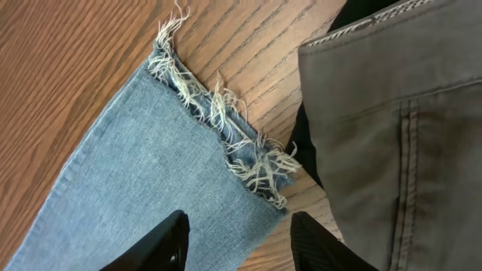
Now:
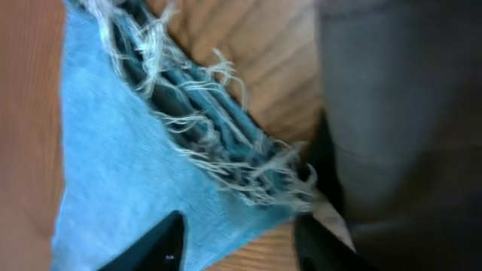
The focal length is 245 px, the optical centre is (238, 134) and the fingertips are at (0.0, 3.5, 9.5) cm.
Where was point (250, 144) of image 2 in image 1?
[250, 143]
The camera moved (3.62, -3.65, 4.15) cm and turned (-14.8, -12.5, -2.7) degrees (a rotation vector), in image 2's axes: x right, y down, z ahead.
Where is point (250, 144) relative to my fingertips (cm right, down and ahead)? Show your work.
In image 1: (250, 143)
Lens distortion: small
Without the rotation = (250, 143) rotated by (14.8, 12.5, 2.7) degrees = (307, 80)
Parallax in y = 80 - 144 = -64 px
Pixels from centre = 80 - 134 = -54 px
Depth = (focal length * move down - pixels from centre * move ahead) / parallax = (245 * (-3.65) - (-54) * 4.15) / (-64) = (-894.25 - (-224.1)) / (-64) = -670.15 / (-64) = 10.5 cm
Right of the camera = (x - centre x) * depth / focal length = (250 - 238) * 10.5 / 245 = 0.5 cm
Down from the camera = (y - centre y) * depth / focal length = (144 - 134) * 10.5 / 245 = 0.4 cm
Offset = (right, down, depth) - fingertips = (0.5, 0.4, 10.5) - (0.0, 3.5, 9.5) = (0.5, -3.1, 1.0) cm
Between the fingers? no
